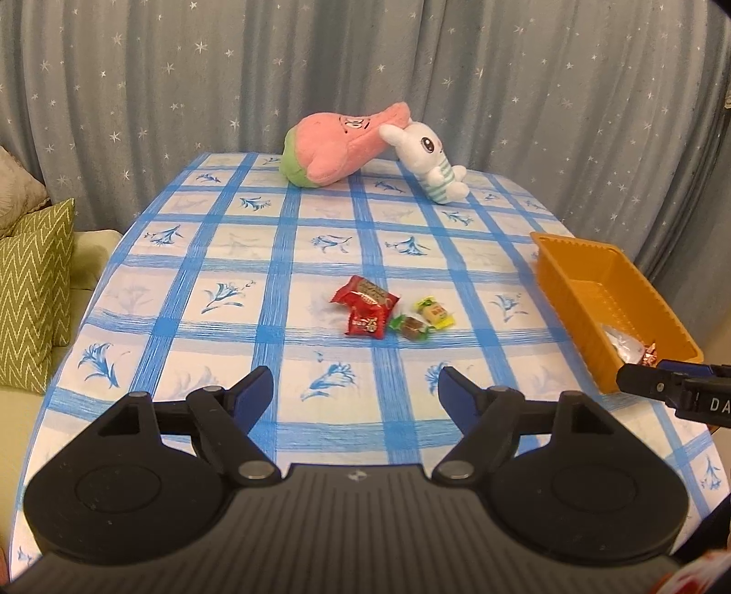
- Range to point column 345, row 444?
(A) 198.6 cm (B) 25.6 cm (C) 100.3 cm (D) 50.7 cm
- B
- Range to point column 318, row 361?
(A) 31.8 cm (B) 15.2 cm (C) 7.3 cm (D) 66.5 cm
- A
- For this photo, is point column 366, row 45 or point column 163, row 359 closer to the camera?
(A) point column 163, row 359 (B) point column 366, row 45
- A
